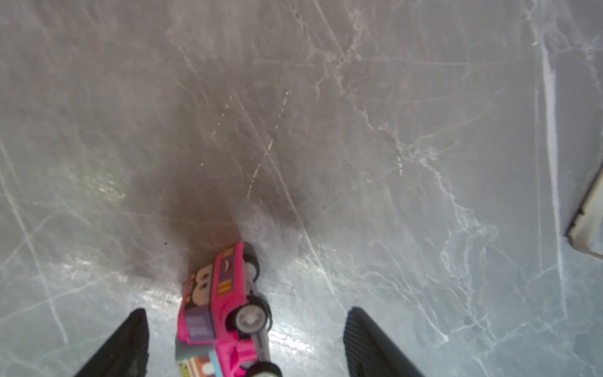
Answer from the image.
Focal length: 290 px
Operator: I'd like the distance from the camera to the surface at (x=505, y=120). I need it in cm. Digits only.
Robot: 14
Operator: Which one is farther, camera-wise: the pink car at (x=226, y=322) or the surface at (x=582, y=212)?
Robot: surface at (x=582, y=212)
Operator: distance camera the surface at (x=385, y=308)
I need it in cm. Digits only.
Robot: 14
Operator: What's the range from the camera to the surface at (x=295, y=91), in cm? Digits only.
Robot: 10
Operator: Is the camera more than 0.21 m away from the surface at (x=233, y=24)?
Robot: no
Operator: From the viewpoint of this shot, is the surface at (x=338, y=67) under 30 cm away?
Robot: yes
